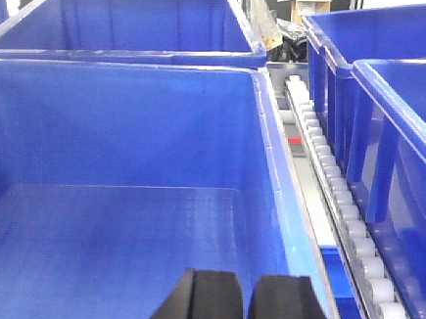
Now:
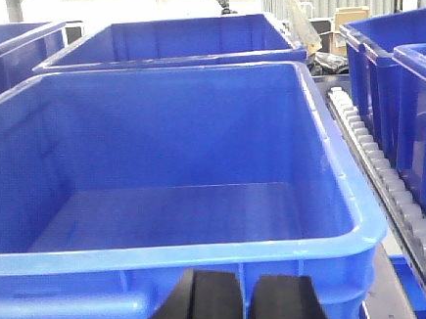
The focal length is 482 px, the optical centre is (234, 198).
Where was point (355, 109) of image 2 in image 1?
[312, 103]
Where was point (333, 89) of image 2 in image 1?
[291, 77]
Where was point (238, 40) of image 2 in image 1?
[197, 20]
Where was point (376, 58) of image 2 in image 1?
[335, 67]
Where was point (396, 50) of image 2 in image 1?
[355, 65]
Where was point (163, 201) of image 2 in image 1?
[108, 202]
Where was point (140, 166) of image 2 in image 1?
[85, 164]
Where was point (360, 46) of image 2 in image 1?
[321, 48]
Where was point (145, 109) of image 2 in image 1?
[93, 105]
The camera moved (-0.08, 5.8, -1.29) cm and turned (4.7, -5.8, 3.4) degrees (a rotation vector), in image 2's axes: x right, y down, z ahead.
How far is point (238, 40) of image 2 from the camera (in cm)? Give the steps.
Match in image 1: (197, 20)
Lens distortion: small
Without the rotation = (197, 20) rotated by (-4.7, 5.8, -3.4) degrees = (237, 65)
Parallax in y = 65 - 40 = 25 px
Pixels from centre = 65 - 198 = -133 px
Depth = (focal length × move down - pixels from centre × move ahead) / parallax = (482 × 5.8 - (-133) × (-1.29)) / 25 = (2795.6 - 171.57) / 25 = 2624.03 / 25 = 105.0 cm
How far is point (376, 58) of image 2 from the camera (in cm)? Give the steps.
Match in image 1: (335, 67)
Lens distortion: small
Without the rotation = (335, 67) rotated by (-4.7, 5.8, -3.4) degrees = (378, 99)
Parallax in y = 99 - 58 = 41 px
Pixels from centre = 99 - 198 = -99 px
Depth = (focal length × move down - pixels from centre × move ahead) / parallax = (482 × 5.8 - (-99) × (-1.29)) / 41 = (2795.6 - 127.71) / 41 = 2667.89 / 41 = 65.1 cm
